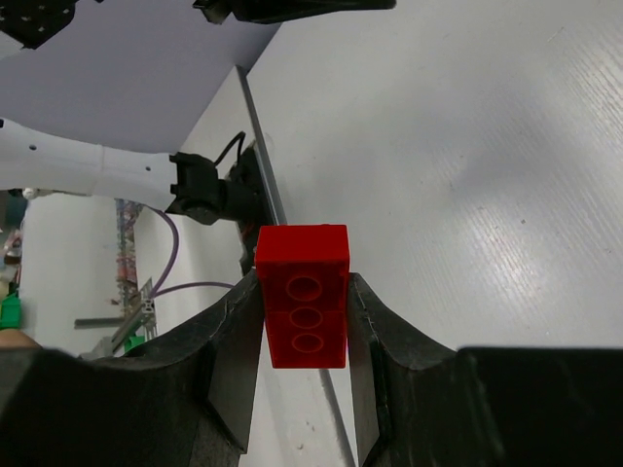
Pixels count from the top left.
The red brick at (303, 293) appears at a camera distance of 5.3 in.
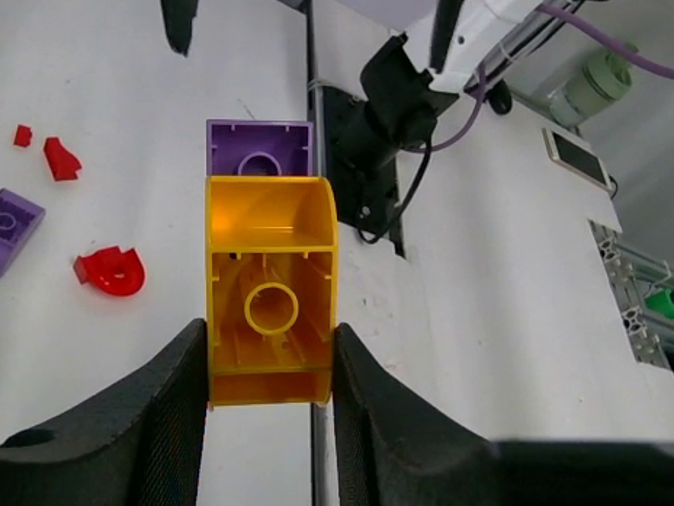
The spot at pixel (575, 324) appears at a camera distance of 30.0 in.
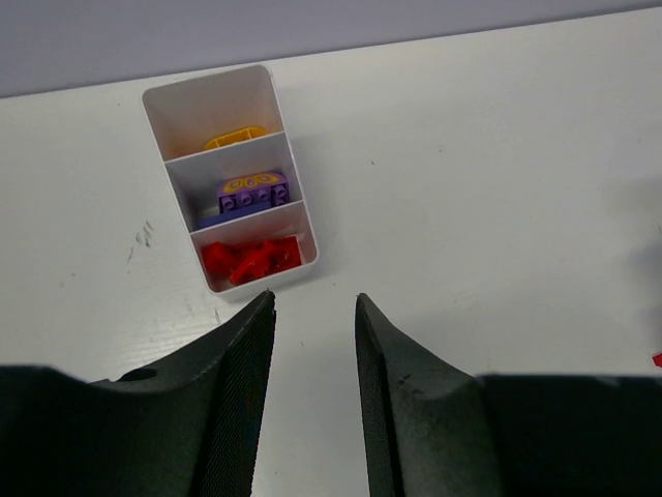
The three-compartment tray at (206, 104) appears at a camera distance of 12.6 in.
